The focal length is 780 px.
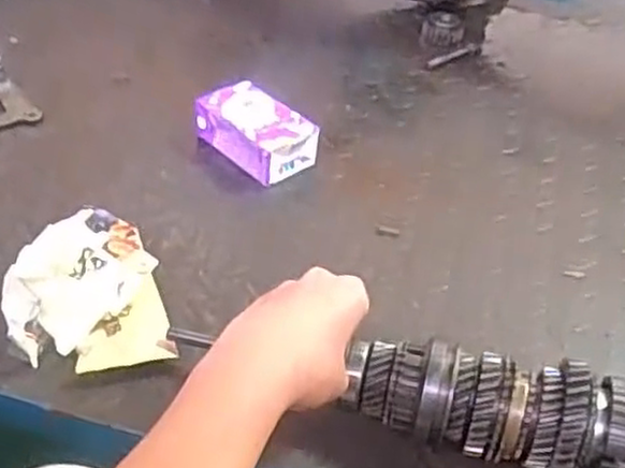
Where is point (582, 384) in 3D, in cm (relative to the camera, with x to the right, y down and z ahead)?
(16.4, 9.2, 47.2)

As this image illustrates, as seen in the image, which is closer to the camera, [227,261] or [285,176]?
[227,261]

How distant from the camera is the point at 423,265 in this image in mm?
658

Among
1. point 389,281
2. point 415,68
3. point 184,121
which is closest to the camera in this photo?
point 389,281

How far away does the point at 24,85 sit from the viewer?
0.814 metres

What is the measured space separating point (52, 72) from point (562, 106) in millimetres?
555

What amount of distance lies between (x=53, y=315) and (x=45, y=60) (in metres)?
0.404

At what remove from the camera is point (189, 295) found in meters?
0.606

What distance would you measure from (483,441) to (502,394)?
0.032m

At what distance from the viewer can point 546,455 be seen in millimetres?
472

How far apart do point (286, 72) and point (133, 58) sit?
170 mm

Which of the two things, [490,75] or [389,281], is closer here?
[389,281]

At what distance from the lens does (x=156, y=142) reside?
761 mm

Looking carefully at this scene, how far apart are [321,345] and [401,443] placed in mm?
115

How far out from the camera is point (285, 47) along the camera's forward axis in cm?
92.4

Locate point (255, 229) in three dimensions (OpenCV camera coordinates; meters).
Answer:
(-0.049, -0.004, 0.673)

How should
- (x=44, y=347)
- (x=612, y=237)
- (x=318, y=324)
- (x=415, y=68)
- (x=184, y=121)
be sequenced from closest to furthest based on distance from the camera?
(x=318, y=324)
(x=44, y=347)
(x=612, y=237)
(x=184, y=121)
(x=415, y=68)

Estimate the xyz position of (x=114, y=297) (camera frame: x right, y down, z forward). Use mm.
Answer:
(-146, 47, 575)

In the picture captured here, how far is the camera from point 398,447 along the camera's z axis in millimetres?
510

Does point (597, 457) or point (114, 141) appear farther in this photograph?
point (114, 141)

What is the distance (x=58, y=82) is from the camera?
825 mm

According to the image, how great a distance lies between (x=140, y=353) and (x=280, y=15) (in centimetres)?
56.8

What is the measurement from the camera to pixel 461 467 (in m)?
0.504
